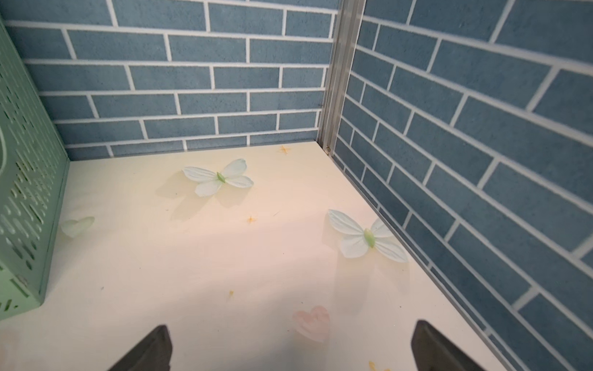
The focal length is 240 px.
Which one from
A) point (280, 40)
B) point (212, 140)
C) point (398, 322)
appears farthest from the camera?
point (212, 140)

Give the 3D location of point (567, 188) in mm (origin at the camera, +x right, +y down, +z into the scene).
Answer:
(241, 2, 230)

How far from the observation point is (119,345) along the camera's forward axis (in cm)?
20.0

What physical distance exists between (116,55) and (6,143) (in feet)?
0.642

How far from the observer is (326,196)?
0.399 m

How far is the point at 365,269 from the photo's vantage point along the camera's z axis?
29.7cm

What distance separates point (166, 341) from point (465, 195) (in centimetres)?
35.1

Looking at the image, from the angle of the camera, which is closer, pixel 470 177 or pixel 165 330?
pixel 165 330

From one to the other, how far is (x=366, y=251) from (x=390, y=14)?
13.48 inches

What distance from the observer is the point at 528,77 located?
250mm

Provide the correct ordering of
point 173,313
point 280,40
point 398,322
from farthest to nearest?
point 280,40
point 398,322
point 173,313

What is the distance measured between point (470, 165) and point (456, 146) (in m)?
0.029

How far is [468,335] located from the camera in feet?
0.820

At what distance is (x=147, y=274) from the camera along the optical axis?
0.253 m

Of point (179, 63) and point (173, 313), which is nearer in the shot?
point (173, 313)

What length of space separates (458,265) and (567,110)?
0.637ft

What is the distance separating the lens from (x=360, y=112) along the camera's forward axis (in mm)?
488

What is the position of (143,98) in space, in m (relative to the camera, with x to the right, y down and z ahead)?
(-0.260, -0.137, 0.406)

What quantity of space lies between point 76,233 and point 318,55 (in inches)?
17.51

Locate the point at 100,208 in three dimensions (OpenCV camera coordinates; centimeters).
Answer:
(-26.5, 2.9, 31.6)

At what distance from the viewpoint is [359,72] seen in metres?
0.476

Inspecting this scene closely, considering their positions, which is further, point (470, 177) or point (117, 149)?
point (117, 149)

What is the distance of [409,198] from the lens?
0.401 metres
